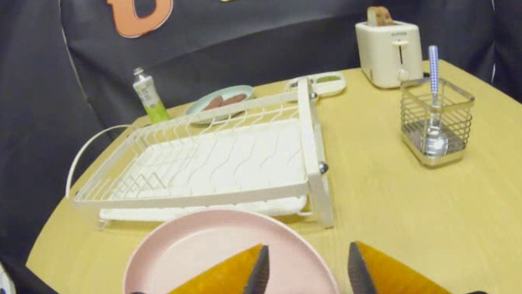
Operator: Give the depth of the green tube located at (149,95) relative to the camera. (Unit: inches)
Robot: The green tube located at (149,95) sits about 26 in away.
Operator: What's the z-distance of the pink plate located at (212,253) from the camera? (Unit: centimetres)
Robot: Close to 24 cm.
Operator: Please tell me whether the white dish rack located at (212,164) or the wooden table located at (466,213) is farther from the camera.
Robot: That's the white dish rack.
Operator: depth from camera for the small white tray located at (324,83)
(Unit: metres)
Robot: Roughly 0.59 m.
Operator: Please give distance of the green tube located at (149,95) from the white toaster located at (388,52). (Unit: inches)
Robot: Just about 25 in.
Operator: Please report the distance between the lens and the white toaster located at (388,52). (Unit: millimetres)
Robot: It's 435 mm away.
